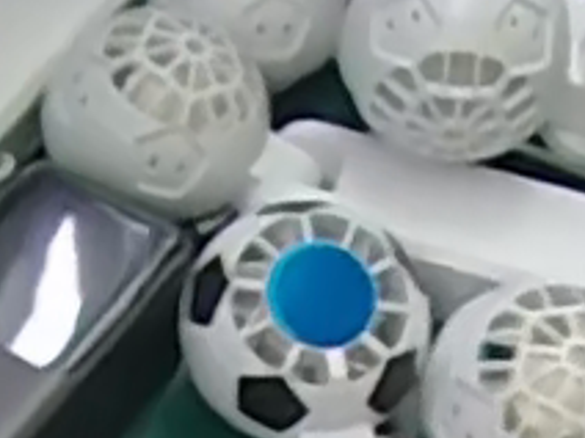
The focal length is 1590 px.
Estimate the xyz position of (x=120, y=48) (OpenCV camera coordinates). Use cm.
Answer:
(-4.8, -4.7, 44.1)

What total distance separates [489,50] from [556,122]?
0.046 m

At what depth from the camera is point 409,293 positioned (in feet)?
1.339

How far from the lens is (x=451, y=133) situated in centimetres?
43.8

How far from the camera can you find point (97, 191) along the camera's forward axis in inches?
17.21

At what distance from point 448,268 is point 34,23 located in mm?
166

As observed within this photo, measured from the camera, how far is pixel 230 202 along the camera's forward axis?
1.508 feet

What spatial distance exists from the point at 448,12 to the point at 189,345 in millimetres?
112

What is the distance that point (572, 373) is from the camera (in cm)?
38.8

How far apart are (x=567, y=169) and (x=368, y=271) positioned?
3.95 inches

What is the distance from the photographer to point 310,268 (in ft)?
1.321

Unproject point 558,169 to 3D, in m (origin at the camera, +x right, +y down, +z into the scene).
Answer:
(0.080, -0.015, 0.480)

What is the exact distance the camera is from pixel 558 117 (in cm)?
46.1

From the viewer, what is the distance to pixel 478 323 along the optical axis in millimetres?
402

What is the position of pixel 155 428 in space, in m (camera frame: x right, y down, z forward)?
(-0.038, 0.058, 0.439)

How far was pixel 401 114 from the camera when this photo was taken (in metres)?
0.441

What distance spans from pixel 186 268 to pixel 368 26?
3.39 inches
